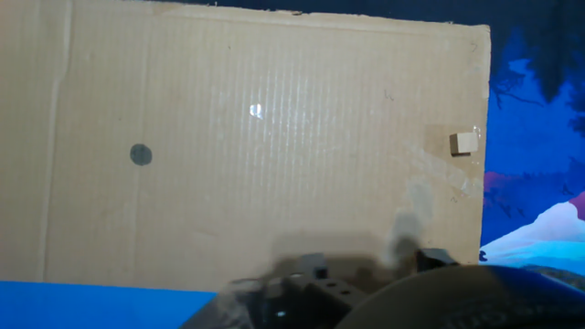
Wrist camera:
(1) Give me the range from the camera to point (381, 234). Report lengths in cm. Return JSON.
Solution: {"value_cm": 42.4}
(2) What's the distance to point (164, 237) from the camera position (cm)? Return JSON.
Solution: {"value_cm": 41.7}
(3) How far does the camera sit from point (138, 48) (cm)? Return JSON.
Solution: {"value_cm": 41.9}
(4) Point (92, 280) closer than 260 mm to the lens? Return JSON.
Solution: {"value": false}
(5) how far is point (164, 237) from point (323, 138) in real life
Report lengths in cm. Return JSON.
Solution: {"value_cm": 18.8}
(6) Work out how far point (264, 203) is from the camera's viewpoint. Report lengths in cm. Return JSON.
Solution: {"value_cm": 42.1}
